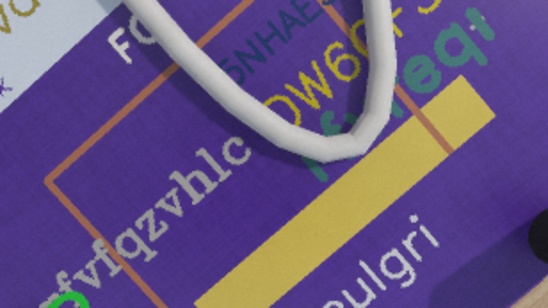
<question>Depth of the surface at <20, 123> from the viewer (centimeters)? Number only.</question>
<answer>14.2</answer>
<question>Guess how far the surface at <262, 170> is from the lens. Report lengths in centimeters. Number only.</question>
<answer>14.8</answer>
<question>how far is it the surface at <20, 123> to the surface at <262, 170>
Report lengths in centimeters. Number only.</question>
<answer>6.7</answer>
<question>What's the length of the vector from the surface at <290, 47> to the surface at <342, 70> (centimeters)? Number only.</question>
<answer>1.5</answer>
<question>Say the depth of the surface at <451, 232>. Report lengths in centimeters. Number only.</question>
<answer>15.3</answer>
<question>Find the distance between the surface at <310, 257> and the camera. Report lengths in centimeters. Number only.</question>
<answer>15.2</answer>
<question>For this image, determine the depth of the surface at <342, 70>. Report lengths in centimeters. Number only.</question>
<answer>14.6</answer>
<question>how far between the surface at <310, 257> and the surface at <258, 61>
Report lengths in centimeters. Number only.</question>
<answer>5.5</answer>
